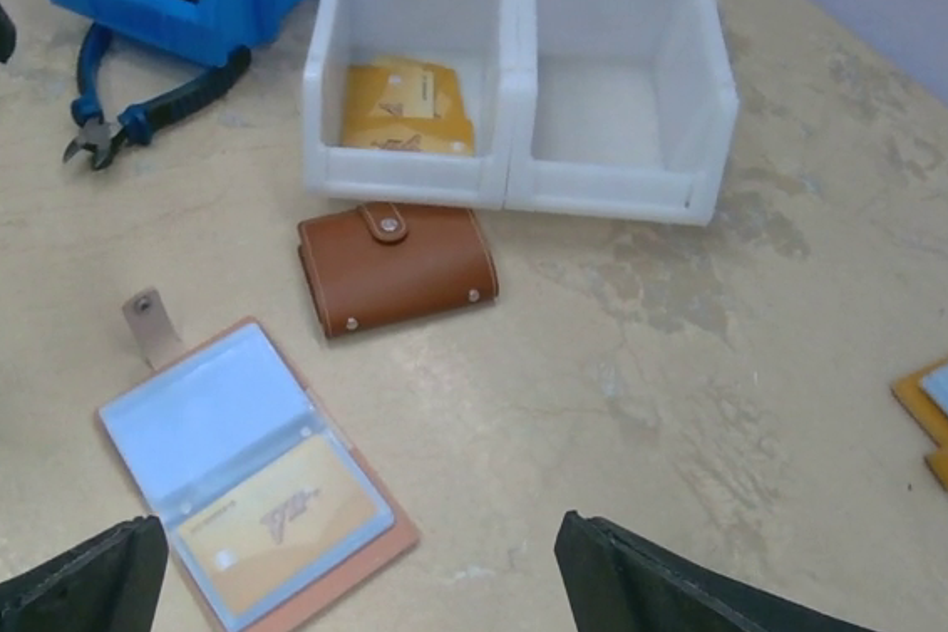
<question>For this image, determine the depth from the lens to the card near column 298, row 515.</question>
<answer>35.9cm.</answer>
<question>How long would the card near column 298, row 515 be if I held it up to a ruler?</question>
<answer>9.1cm.</answer>
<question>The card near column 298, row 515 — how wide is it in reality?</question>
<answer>6.1cm.</answer>
